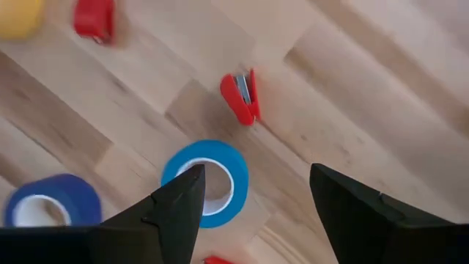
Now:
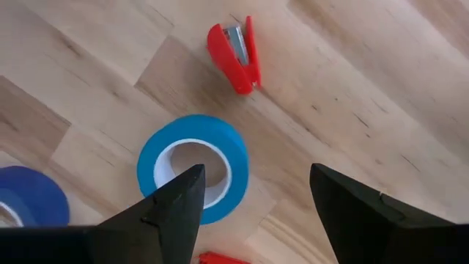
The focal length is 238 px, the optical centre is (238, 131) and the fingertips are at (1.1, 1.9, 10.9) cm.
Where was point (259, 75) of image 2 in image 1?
[259, 111]
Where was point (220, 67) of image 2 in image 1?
[229, 104]
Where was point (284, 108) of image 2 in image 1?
[279, 138]
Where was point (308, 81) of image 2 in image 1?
[299, 117]
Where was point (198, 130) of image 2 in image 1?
[210, 152]
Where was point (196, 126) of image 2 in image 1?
[208, 148]
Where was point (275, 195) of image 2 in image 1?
[270, 209]
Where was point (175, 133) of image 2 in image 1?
[192, 153]
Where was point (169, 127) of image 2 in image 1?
[187, 148]
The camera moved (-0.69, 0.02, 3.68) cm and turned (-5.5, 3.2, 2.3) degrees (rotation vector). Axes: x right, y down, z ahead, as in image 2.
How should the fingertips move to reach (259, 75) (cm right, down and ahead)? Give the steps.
In image 1: (259, 111)
Lens distortion: small
Corrected for the turn = (259, 111) rotated by (5.5, -3.2, -2.3) degrees = (245, 87)
Shift in x = 245 - 259 = -14 px
Pixels from centre = 245 - 238 = 7 px
Depth = (focal length · move right - pixels from centre · move ahead) / shift = (238 · (-0.69) - 7 · 3.68) / (-14) = (-164.22 - 25.76) / (-14) = -189.98 / (-14) = 13.6 cm
Right of the camera = (x - centre x) · depth / focal length = (259 - 238) · 13.6 / 238 = 1.2 cm
Down from the camera = (y - centre y) · depth / focal length = (75 - 131) · 13.6 / 238 = -3.2 cm
Offset = (right, down, depth) - fingertips = (1.2, -3.2, 13.6) - (1.1, 1.9, 10.9) = (0.1, -5.1, 2.7) cm
Is that point where the fingertips would close? no
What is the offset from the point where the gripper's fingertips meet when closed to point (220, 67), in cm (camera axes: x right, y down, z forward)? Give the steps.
In image 1: (229, 104)
Lens distortion: small
Corrected for the turn = (229, 104) rotated by (5.5, -3.2, -2.3) degrees = (214, 81)
Shift in y = 81 - 67 = 14 px
Pixels from centre = 81 - 131 = -50 px
Depth = (focal length · move down - pixels from centre · move ahead) / shift = (238 · 0.02 - (-50) · 3.68) / 14 = (4.76 - (-184)) / 14 = 188.76 / 14 = 13.5 cm
Right of the camera = (x - centre x) · depth / focal length = (220 - 238) · 13.5 / 238 = -1.0 cm
Down from the camera = (y - centre y) · depth / focal length = (67 - 131) · 13.5 / 238 = -3.6 cm
Offset = (right, down, depth) - fingertips = (-1.0, -3.6, 13.5) - (1.1, 1.9, 10.9) = (-2.1, -5.5, 2.6) cm
Is that point where the fingertips would close? no
